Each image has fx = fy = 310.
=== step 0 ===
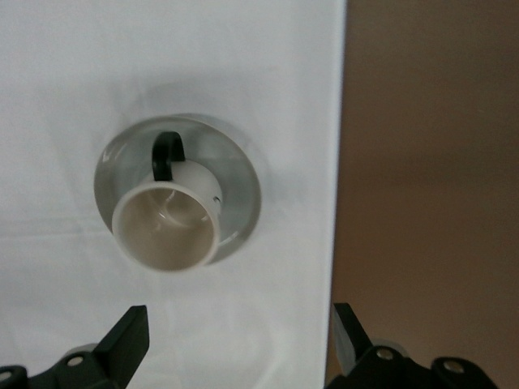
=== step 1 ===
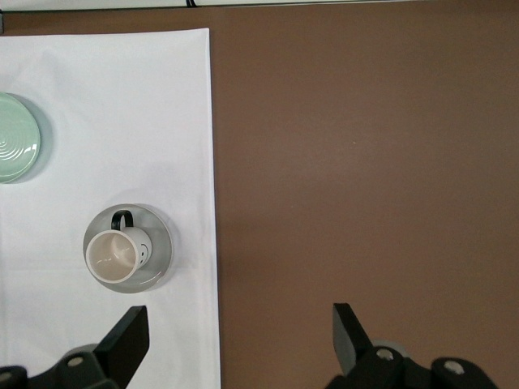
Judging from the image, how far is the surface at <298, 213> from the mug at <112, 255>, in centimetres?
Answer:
36.6
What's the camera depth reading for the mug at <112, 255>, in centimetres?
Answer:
59.3
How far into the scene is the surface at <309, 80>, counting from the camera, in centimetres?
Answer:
62.6
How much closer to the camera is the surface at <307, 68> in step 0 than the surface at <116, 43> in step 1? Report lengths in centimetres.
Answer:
32.9
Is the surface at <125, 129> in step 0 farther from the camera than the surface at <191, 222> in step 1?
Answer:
nope
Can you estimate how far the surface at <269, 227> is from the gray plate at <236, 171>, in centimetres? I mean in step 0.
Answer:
8.3
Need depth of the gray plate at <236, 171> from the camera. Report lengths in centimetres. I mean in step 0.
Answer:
34.3
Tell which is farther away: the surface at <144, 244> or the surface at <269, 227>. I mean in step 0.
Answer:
surface at <269, 227>
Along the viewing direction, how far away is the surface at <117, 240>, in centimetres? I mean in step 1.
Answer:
59.3
